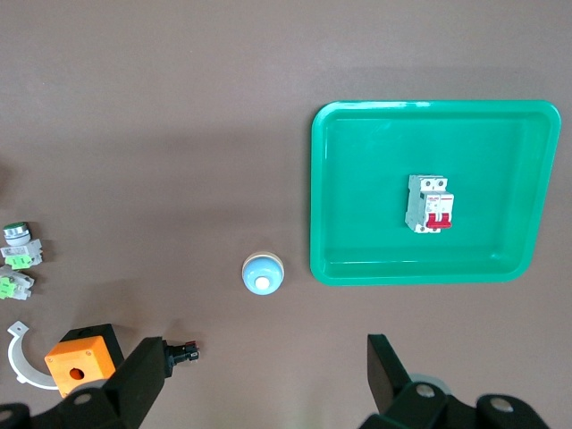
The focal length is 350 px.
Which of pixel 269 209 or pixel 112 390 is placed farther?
pixel 269 209

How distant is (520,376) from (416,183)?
437mm

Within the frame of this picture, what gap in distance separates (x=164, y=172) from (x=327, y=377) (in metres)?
0.439

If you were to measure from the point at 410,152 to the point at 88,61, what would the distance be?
0.444 m

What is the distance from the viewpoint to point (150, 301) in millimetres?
548

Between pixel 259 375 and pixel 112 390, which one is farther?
pixel 259 375

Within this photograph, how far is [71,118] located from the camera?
460 mm

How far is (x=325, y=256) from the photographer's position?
527 mm

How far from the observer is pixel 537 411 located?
641 mm

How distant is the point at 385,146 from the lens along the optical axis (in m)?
0.482

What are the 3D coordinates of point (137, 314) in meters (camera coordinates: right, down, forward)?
(-0.244, 0.159, 0.555)

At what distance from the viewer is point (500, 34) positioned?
1.452 feet

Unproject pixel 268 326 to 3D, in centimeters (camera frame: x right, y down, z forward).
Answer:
(-3.2, 18.2, 56.9)

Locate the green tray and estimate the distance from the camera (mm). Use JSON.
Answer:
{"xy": [322, 179], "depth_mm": 468}

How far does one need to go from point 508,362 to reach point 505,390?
6.2 cm

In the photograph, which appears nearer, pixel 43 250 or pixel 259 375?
pixel 43 250

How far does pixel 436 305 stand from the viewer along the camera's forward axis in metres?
0.564

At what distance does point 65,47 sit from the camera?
43.4 centimetres
